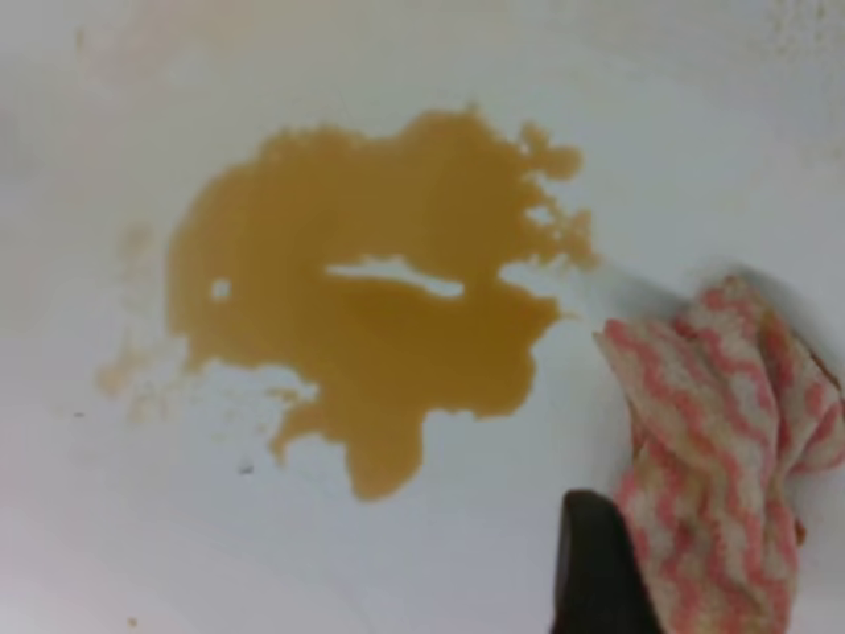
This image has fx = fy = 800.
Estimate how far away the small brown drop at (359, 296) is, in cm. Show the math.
Actual size: about 15.5 cm
Edge pixels: (277, 455), (454, 113)
Size in the image = sqrt((454 - 277)^2 + (455 - 113)^2) = 385 px
Distance = focal length * actual size / size in the image = 800 * 15.5 / 385 = 32.2 cm
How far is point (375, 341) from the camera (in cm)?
31.6
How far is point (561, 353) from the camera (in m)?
0.305
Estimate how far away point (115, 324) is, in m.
0.333
